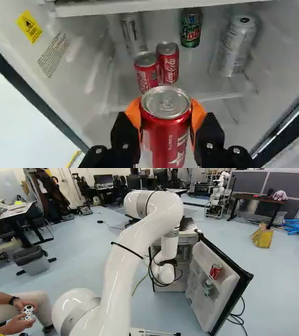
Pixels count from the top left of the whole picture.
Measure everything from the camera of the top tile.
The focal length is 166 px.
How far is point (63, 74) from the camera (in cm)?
26.6
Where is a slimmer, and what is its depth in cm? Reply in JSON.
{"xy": [133, 35], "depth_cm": 47.0}
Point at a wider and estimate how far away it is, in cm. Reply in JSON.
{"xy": [239, 44], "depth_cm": 38.6}
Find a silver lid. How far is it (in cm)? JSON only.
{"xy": [166, 103], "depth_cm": 17.2}
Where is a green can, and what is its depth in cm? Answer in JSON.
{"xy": [190, 28], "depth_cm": 51.0}
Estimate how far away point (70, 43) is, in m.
0.29
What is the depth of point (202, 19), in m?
0.54
